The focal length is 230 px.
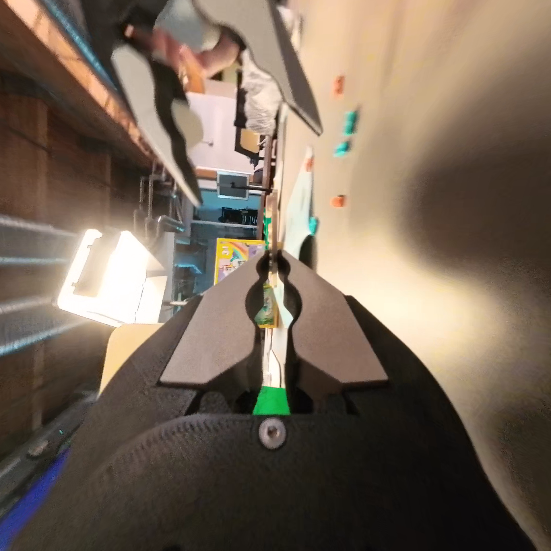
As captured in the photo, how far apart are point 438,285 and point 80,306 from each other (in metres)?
0.676

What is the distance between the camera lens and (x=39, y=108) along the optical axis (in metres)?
2.561

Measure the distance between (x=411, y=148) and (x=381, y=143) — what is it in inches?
1.28

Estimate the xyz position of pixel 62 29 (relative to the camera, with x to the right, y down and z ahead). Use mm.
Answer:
(-2121, -2446, 2298)

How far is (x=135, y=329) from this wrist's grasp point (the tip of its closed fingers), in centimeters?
50.4

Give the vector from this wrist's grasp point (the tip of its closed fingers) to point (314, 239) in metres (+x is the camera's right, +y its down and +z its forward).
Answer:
(0.046, -0.027, 0.123)

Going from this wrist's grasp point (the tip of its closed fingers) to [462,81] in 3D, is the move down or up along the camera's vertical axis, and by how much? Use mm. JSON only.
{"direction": "up", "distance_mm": 60}

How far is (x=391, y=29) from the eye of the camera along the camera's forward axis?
0.140 metres

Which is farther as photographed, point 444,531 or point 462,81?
point 462,81

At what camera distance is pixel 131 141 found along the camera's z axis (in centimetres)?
394.3

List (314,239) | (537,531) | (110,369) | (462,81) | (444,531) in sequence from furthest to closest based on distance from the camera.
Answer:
(110,369), (314,239), (462,81), (537,531), (444,531)

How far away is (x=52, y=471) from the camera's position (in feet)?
4.214

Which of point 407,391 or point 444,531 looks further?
point 407,391

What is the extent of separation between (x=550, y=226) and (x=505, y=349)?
1.44 inches

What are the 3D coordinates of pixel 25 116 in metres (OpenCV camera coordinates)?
(-2.727, -1.732, 2.520)

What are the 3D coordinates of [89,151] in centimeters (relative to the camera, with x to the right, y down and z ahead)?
(-296.2, -197.7, 369.1)

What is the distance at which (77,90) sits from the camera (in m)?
2.714

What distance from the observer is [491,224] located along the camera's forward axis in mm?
76

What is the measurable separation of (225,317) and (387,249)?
3.92 inches

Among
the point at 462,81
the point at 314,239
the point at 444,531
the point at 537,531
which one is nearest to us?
the point at 444,531

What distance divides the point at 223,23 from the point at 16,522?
1925 mm

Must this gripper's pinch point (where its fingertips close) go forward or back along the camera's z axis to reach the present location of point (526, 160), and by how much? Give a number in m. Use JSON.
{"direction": "back", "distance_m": 0.085}

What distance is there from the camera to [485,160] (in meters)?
0.079

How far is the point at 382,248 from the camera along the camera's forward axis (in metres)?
0.136

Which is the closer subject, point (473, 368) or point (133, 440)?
point (133, 440)

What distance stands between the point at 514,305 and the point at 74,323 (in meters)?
3.613

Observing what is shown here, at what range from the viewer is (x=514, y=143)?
71 millimetres
